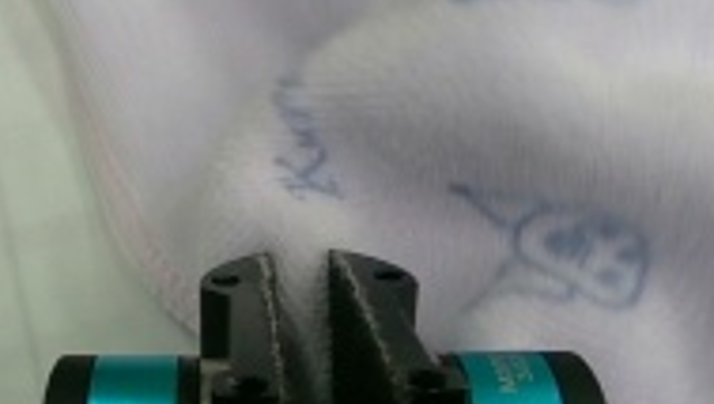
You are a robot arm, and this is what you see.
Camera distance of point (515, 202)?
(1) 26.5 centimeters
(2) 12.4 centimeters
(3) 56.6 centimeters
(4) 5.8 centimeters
2
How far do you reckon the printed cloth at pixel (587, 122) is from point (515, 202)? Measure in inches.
0.8 inches.
